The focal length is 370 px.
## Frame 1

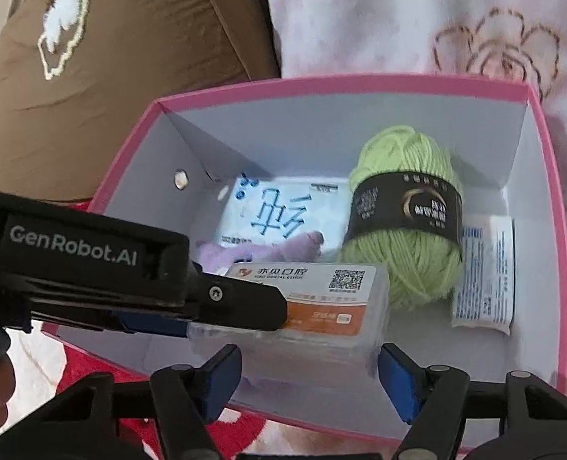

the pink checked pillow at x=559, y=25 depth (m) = 0.17
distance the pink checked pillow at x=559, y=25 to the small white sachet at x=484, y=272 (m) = 0.19
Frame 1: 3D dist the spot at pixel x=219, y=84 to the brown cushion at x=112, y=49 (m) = 0.13
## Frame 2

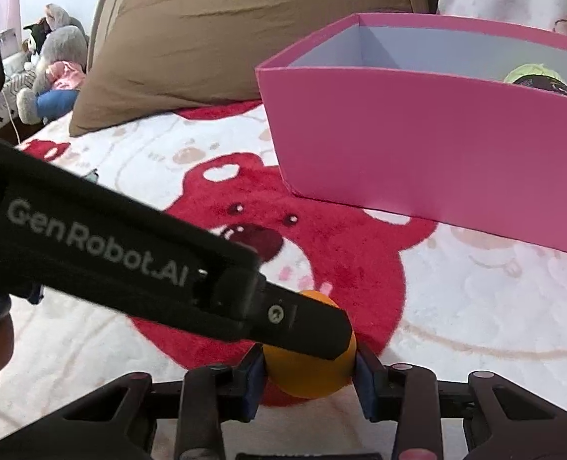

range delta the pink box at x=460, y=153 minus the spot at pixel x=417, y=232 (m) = -0.04
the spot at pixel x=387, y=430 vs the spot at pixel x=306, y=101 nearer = spot at pixel x=387, y=430
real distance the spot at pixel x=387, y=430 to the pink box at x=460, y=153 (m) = 0.16
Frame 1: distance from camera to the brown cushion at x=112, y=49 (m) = 0.32
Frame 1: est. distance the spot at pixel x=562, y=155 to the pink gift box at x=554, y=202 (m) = 0.11
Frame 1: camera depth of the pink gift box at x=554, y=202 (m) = 0.15
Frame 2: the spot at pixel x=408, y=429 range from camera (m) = 0.07
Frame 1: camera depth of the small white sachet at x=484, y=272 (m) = 0.23
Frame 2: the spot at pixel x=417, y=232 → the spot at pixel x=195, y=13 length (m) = 0.54
